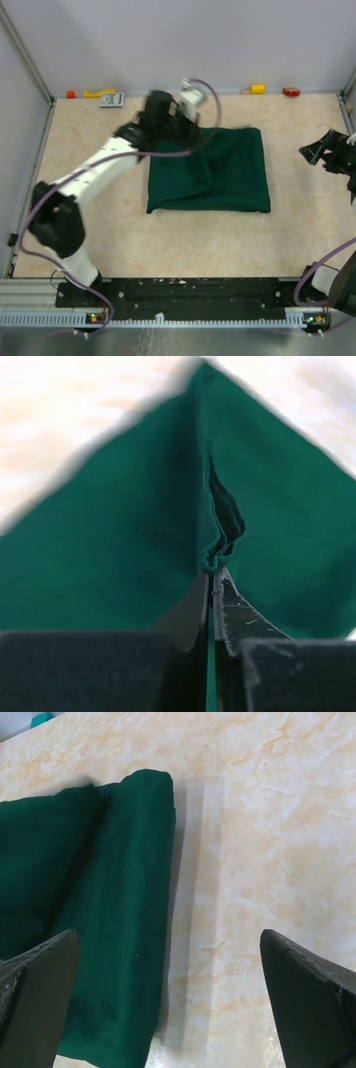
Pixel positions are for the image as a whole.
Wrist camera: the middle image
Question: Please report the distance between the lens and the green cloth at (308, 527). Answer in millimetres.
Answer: It's 346 millimetres away.

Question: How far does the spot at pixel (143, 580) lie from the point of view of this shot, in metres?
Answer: It's about 0.324 metres away.

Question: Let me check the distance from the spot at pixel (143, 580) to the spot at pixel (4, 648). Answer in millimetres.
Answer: About 292 millimetres.

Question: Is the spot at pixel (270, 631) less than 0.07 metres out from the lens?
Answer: Yes.

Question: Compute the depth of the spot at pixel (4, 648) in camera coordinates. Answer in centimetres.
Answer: Around 3.5 centimetres.

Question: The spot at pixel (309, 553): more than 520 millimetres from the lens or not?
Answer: No.

